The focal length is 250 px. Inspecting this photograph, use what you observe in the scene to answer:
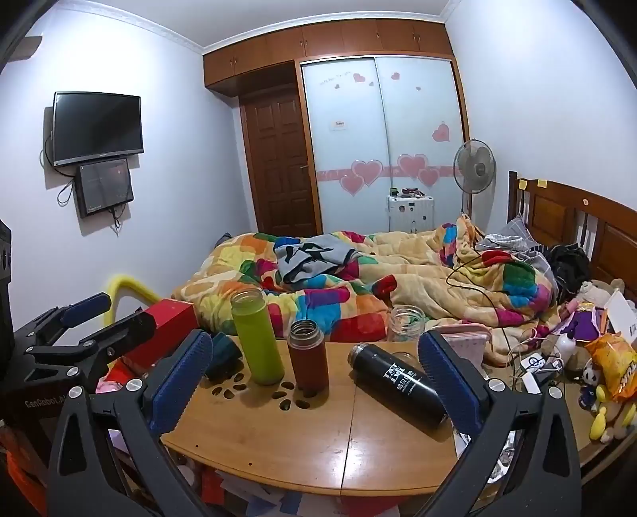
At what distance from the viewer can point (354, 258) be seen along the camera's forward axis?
3.216 ft

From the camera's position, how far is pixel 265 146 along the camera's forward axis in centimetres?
269.7

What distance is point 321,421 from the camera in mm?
327

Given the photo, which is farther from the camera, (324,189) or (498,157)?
(324,189)

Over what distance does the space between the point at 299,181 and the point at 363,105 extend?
121.1 cm

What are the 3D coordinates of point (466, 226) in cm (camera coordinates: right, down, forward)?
(65.9, -15.9, 90.8)

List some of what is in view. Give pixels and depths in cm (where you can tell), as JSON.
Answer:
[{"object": "bed", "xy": [398, 274]}, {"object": "brown flask", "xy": [307, 357], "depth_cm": 35.8}, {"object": "jar", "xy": [405, 322], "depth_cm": 38.1}, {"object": "table", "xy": [255, 441], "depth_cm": 29.6}]

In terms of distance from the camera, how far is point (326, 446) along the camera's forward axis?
0.281m

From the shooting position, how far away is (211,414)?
1.126ft

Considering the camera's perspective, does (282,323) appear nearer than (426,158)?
Yes

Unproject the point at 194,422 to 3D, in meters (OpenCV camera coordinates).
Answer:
(-0.207, 0.275, 0.325)

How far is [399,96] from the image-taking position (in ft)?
5.736

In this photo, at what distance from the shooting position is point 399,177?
206.0 cm

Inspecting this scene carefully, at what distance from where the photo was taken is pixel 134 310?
1259 mm

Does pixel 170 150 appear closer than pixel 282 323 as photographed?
No

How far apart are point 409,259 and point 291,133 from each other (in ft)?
7.427

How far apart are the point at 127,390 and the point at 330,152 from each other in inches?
91.24

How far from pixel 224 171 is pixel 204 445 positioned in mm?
2677
